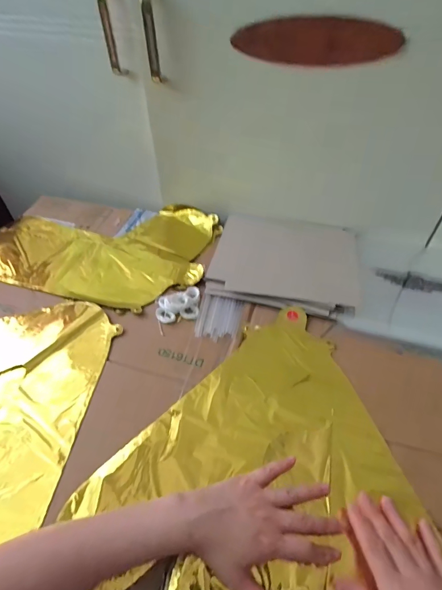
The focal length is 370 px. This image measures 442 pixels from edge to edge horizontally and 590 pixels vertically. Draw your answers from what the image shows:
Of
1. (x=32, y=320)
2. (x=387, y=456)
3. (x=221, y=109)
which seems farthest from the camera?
(x=221, y=109)

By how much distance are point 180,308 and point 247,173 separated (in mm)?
300

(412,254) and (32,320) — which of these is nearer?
(32,320)

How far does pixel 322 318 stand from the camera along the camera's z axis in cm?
52.7

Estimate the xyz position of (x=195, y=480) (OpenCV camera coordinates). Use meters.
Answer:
(-0.029, 0.205, 0.390)

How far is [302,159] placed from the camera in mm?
691

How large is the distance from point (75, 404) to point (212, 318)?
0.713 ft

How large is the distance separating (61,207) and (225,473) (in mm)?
639

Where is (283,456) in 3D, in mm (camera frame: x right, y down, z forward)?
(68, 181, 401)

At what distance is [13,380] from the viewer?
462mm

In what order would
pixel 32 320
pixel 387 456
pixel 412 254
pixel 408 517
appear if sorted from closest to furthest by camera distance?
pixel 408 517 < pixel 387 456 < pixel 32 320 < pixel 412 254

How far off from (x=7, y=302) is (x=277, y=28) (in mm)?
608

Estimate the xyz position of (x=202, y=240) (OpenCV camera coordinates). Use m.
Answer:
(-0.035, -0.094, 0.652)

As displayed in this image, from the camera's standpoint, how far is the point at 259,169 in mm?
684

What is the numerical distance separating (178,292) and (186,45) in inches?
13.51

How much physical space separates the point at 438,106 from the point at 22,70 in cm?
99.4

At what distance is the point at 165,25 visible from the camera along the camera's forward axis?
0.494 m

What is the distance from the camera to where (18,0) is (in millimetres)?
1242

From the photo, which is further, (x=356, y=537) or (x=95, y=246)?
(x=95, y=246)

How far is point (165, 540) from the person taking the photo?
30.1 centimetres

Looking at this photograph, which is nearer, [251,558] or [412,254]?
[251,558]

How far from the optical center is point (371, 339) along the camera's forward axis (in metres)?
0.511

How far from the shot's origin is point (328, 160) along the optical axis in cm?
69.2
